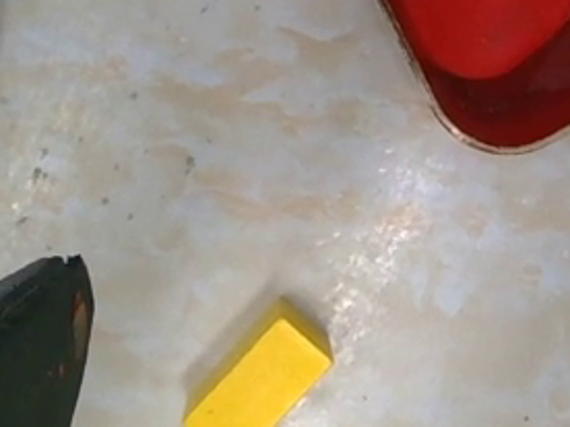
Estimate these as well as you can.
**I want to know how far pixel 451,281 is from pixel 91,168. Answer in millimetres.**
134 millimetres.

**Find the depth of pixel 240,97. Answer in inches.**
12.3 inches.

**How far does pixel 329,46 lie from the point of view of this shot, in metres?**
0.311 metres.

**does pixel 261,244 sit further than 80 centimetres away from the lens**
No.

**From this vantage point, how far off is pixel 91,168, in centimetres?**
31.6 centimetres.

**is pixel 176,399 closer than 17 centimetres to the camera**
No.

